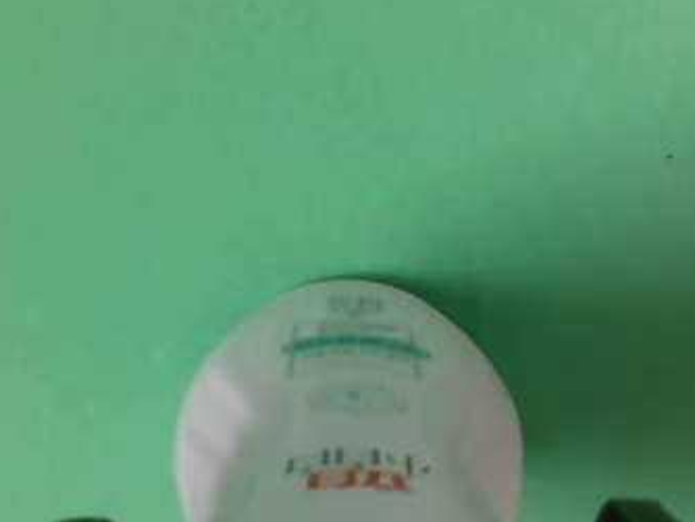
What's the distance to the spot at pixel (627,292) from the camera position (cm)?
21.5 centimeters.
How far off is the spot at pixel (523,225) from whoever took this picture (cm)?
21.2 centimeters.
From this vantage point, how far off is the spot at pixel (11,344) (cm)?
21.5 centimeters.
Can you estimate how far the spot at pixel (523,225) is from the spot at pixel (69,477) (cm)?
9.0 centimeters.
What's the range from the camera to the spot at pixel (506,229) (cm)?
21.3 centimeters.
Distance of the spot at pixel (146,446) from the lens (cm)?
22.0 centimeters.
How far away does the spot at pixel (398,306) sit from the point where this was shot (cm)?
19.5 centimeters.
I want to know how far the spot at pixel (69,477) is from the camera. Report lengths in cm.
22.1 centimeters.
